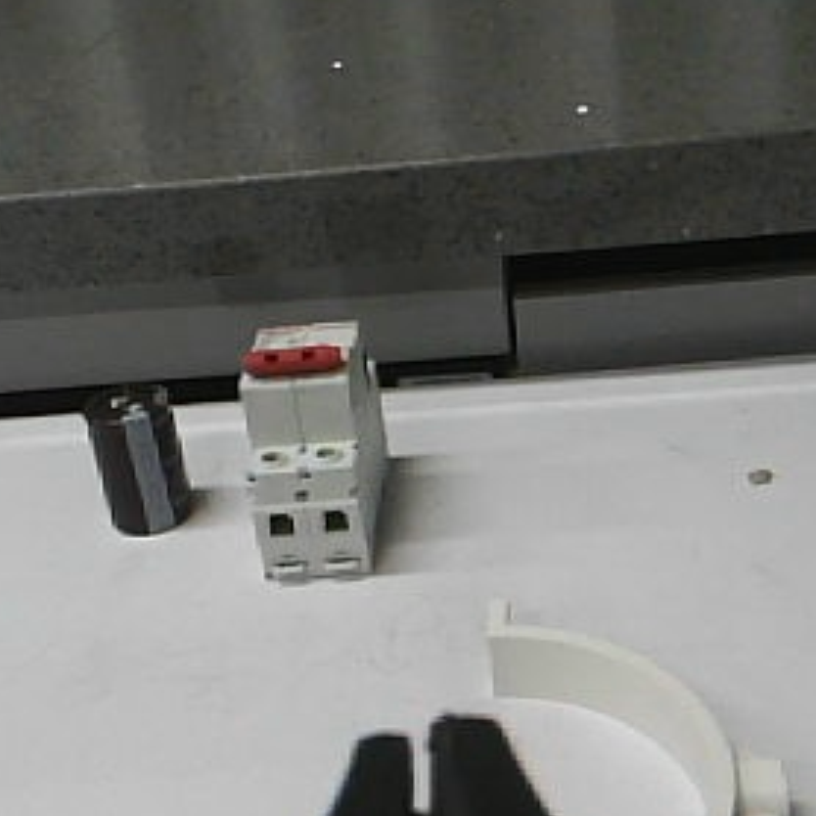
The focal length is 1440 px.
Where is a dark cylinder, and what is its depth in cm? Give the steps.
Location: (133, 421)
Opposite edges: (121, 390), (158, 529)
Span in pixels = sqrt((158 - 121)**2 + (529 - 390)**2) = 144 px
True span ~ 5.0 cm
Distance = focal length * true span / span in pixels = 1440 * 5.0 / 144 = 50.0 cm
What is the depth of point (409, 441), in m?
0.542
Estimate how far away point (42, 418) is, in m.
0.594
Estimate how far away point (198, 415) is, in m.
0.583
